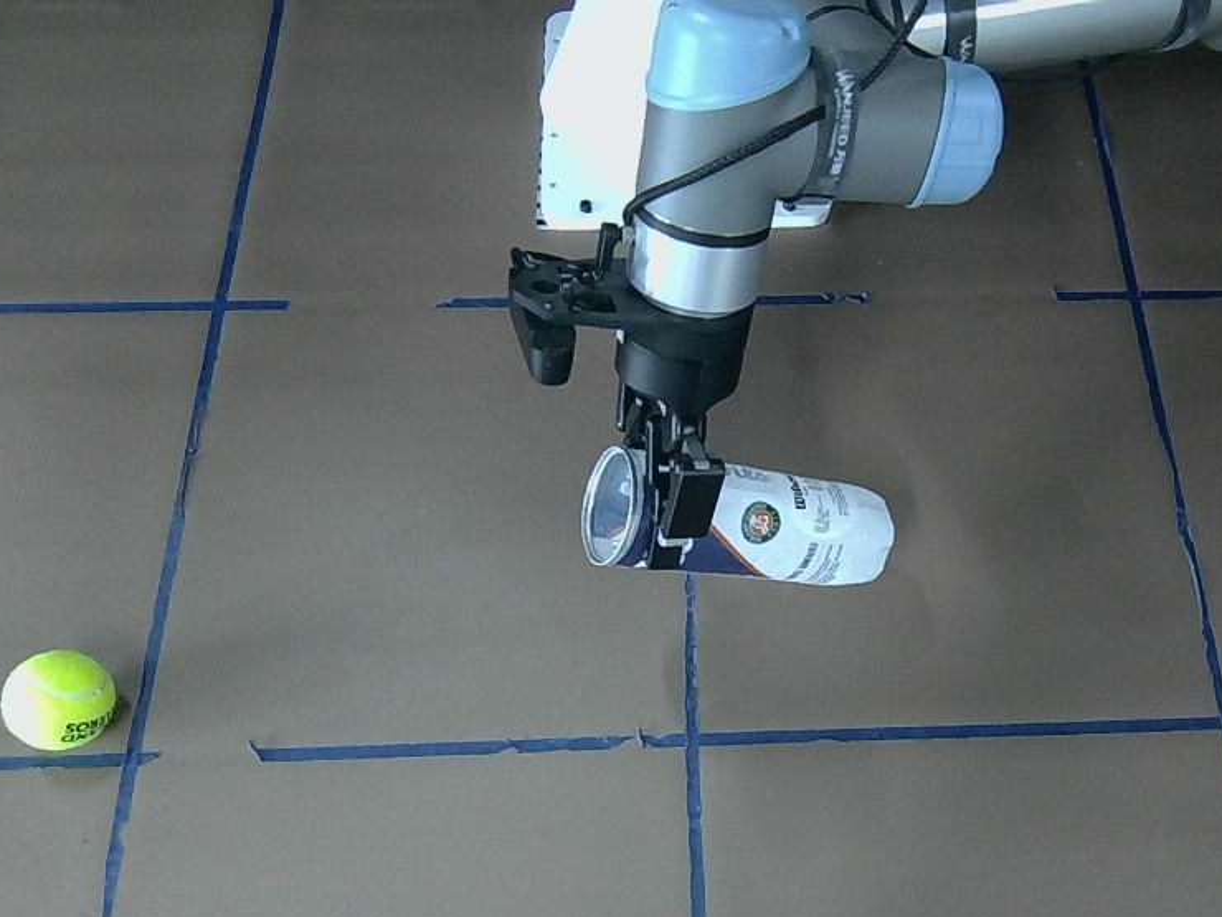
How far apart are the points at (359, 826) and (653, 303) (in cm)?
43.0
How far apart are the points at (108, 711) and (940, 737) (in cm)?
59.4
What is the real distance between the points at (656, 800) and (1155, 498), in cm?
47.3
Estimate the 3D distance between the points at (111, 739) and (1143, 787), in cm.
74.4
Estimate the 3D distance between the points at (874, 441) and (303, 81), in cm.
65.1
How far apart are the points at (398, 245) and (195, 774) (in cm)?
48.9
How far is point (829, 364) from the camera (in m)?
0.974
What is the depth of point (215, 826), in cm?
79.2
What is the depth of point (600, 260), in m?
0.623
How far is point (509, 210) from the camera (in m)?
1.025
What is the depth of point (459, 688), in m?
0.841
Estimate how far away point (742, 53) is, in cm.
53.4
